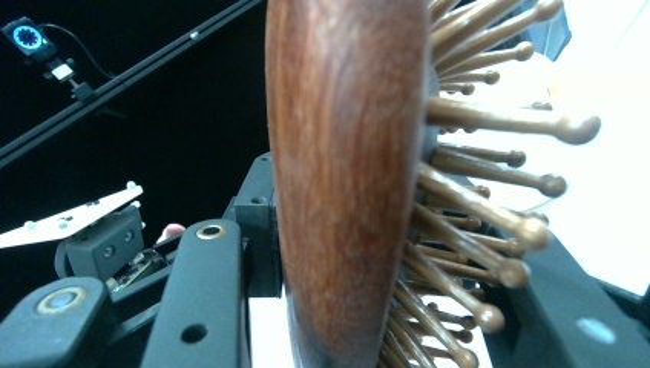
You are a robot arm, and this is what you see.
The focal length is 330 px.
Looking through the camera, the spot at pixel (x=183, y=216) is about 1.25 m away.
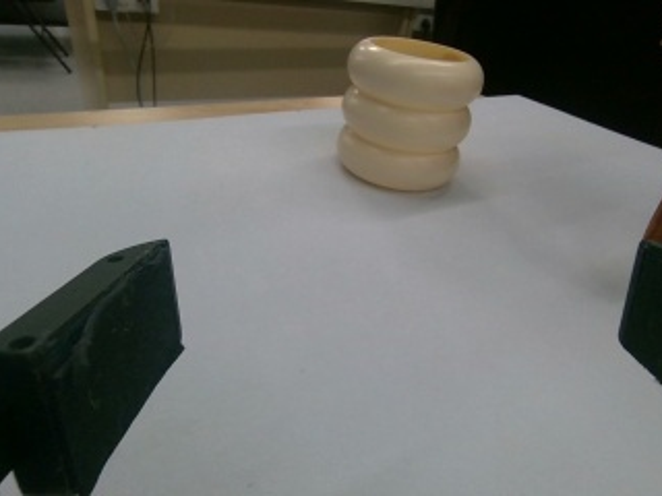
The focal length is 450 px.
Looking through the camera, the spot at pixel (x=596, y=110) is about 0.84 m away.
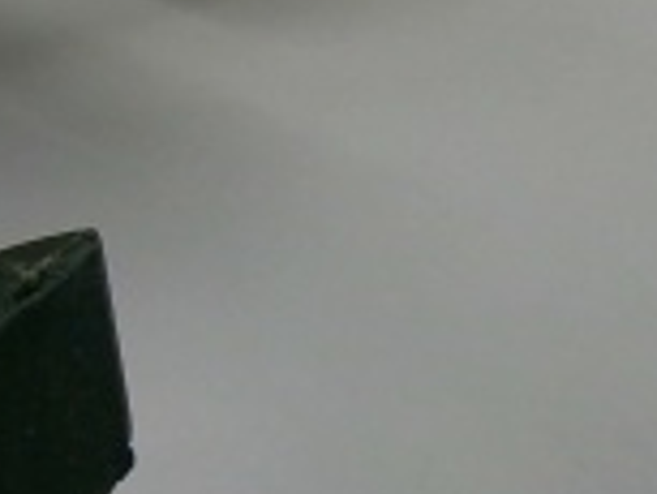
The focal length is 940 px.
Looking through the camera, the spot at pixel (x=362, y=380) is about 0.19 m away.
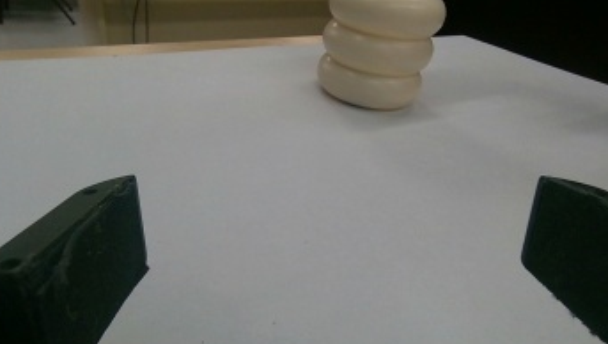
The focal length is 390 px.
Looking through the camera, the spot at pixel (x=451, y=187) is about 0.27 m away.
